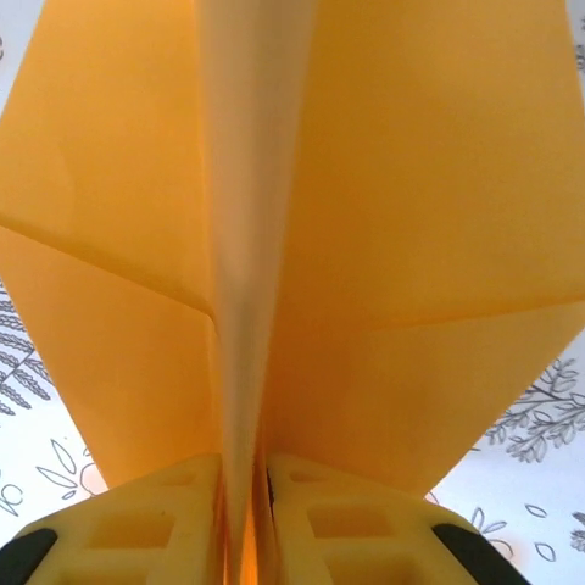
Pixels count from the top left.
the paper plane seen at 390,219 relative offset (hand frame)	right: 3 centimeters; up: 5 centimeters; forward: 1 centimeter
